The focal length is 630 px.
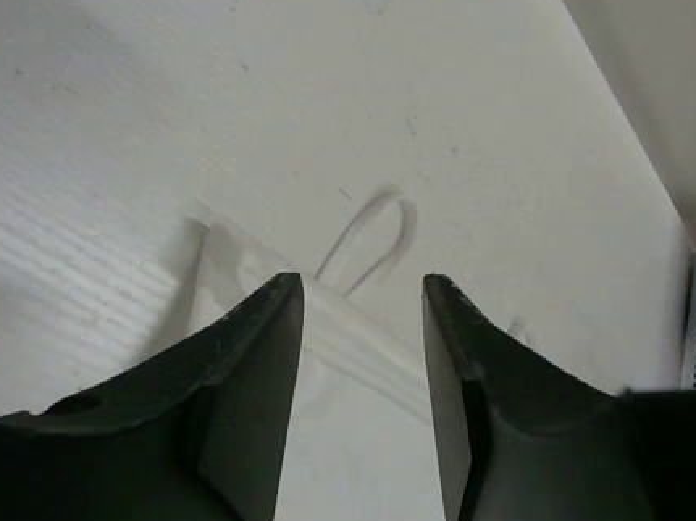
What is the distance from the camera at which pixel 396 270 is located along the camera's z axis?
325 mm

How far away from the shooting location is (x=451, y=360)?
0.094 m

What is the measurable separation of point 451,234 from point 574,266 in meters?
0.171

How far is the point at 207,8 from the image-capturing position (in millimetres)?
242

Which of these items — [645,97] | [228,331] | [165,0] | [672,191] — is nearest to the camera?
[228,331]

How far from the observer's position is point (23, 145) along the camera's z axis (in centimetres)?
19.5

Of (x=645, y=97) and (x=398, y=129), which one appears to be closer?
(x=398, y=129)

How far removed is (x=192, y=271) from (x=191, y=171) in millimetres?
37

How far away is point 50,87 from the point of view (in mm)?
200

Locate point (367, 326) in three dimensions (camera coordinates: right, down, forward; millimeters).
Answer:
(10, 32, 308)

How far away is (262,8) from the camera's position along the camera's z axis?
26.1cm

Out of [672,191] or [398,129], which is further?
[672,191]

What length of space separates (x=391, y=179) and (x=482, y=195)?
0.088 meters

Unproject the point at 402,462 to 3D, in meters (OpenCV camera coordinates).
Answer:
(0.029, 0.103, 0.327)

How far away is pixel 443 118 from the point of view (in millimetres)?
357

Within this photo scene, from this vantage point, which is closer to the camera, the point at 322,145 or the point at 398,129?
the point at 322,145

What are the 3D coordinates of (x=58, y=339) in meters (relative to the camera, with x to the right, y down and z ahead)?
(-0.090, 0.025, 0.203)

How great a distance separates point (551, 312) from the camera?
1.488 ft

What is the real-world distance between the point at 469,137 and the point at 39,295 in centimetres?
26.0

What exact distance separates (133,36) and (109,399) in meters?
0.176

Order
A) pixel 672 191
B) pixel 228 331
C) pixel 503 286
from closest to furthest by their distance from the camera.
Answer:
pixel 228 331, pixel 503 286, pixel 672 191

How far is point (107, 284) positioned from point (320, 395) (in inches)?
4.39

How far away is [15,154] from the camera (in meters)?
0.193
